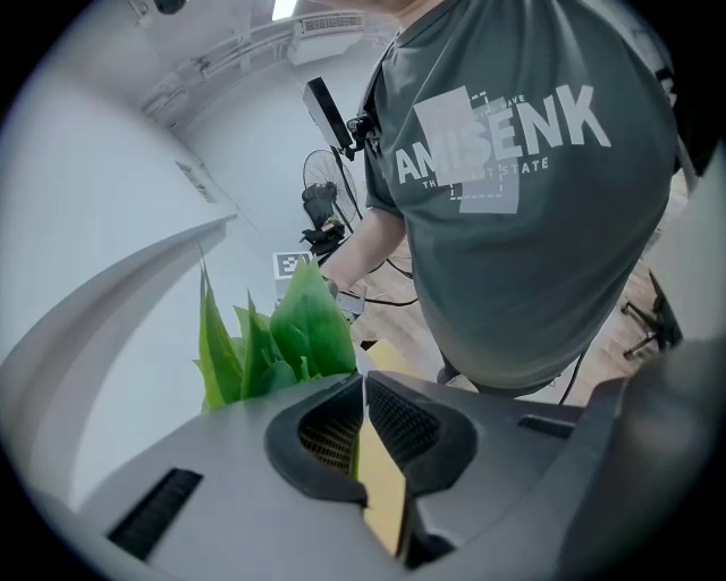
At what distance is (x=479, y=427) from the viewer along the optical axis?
0.134 ft

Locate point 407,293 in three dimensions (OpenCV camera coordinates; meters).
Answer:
(0.421, 0.038, 1.627)

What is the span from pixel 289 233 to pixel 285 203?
440mm

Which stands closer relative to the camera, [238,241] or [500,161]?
[500,161]

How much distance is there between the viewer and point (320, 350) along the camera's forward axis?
0.337ft

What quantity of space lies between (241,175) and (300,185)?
85.7 centimetres

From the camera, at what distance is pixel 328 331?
10.3cm

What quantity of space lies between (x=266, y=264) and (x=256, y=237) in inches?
20.98

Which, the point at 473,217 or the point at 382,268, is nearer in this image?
the point at 473,217

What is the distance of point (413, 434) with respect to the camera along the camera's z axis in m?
0.064

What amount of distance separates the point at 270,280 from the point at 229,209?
1.058 meters

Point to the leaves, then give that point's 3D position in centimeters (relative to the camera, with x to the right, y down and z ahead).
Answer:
[279,335], at (-5.5, 3.0, 10.3)

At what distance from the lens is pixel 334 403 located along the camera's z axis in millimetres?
72

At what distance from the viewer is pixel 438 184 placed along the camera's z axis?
0.459 feet

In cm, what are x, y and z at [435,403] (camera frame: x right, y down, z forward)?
(2.9, 4.7, 6.0)

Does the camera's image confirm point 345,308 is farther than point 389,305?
No

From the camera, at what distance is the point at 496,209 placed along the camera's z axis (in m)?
0.106

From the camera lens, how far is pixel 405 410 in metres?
0.068
